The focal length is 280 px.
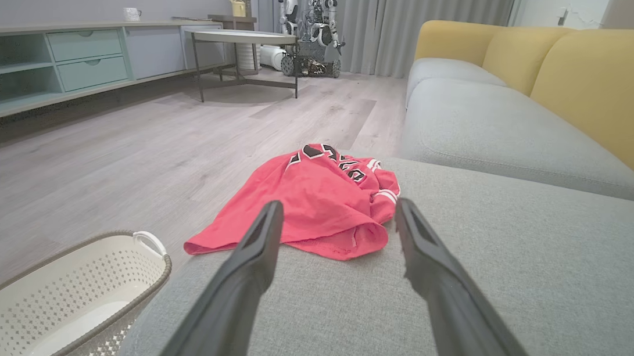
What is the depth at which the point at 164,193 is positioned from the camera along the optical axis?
1086 millimetres

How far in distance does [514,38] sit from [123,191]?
93.70 inches

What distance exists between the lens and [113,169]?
1.23 m

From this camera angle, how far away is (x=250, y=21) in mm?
2955

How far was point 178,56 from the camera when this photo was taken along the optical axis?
2262mm

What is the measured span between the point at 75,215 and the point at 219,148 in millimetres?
644

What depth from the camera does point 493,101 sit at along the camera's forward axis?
3.387ft

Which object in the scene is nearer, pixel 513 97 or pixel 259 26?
pixel 513 97

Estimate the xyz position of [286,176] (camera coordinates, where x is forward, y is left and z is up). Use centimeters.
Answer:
(41.8, 4.4, 0.2)

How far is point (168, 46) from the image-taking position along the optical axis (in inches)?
85.02

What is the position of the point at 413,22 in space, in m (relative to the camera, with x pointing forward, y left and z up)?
(3.365, -1.172, 1.887)

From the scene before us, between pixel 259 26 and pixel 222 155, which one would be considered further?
pixel 259 26

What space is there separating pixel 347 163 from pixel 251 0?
375.5 centimetres

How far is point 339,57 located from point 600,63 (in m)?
2.81

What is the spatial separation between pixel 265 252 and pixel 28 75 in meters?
2.13

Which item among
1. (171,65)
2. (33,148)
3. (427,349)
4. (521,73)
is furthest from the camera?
(171,65)

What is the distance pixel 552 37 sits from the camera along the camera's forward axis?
1349 mm

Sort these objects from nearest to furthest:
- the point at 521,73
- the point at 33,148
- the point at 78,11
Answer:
the point at 33,148, the point at 521,73, the point at 78,11

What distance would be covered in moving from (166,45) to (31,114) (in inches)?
37.37

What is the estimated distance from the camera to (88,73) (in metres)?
1.66

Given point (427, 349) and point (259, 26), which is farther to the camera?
point (259, 26)

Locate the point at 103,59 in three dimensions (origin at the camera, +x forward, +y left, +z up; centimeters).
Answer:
(171.9, 125.2, 69.8)

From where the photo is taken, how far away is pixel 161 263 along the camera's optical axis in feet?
2.02
